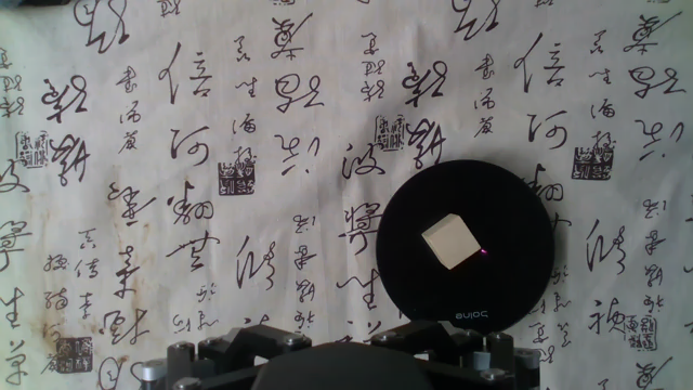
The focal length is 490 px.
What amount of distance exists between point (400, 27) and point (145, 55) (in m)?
0.215

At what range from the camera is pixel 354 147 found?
0.418 meters

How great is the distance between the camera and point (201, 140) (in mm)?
419

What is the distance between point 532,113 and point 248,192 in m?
0.253

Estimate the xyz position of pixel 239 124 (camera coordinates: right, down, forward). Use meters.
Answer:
(-0.094, -0.057, 0.419)

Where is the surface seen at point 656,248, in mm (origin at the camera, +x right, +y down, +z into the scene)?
(268, 51, 429)

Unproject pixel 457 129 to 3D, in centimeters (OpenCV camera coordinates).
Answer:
(9.3, -5.3, 42.2)

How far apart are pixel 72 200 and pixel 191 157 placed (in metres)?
0.107

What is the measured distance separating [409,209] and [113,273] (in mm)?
259

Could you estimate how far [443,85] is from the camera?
0.418 m

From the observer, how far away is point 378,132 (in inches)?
16.48

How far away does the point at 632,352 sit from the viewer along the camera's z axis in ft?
1.410

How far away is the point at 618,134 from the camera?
418 millimetres

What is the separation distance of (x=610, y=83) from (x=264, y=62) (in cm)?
29.6

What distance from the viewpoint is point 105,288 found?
1.378 feet

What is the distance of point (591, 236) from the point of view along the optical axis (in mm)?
427

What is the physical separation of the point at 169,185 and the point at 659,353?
45.3cm

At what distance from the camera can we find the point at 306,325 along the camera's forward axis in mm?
424
